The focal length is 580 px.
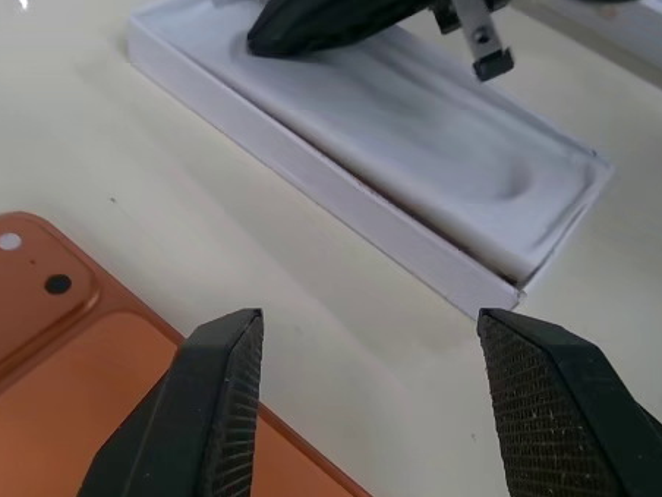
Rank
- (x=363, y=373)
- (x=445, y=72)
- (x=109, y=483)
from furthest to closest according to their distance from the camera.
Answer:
(x=445, y=72)
(x=363, y=373)
(x=109, y=483)

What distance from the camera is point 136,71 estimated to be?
0.813 ft

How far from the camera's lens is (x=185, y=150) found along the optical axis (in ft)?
0.738

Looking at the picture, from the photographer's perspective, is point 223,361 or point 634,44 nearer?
point 223,361

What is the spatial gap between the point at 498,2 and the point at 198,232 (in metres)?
0.134

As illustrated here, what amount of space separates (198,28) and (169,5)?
1.5cm

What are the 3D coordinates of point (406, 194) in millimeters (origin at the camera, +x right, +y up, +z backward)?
(26, 19, -203)

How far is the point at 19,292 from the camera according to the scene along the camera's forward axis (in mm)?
160

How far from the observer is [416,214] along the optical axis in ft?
0.664

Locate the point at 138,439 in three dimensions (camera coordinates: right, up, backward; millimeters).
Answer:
(-22, -22, -65)

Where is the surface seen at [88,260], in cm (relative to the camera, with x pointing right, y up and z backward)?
(-7.3, -0.4, -17.1)

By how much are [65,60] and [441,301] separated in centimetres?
18.4

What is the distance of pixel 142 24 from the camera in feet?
0.771

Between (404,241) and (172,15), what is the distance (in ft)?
0.458

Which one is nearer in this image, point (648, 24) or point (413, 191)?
point (413, 191)

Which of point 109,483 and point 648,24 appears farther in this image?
point 648,24

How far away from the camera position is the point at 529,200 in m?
0.210

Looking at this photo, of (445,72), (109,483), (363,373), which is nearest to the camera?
(109,483)

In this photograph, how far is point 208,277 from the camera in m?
0.192

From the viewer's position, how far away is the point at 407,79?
251 millimetres

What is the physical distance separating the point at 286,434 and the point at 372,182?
9.6 cm

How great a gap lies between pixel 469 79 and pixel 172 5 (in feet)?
0.423

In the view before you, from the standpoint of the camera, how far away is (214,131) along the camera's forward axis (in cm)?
23.4
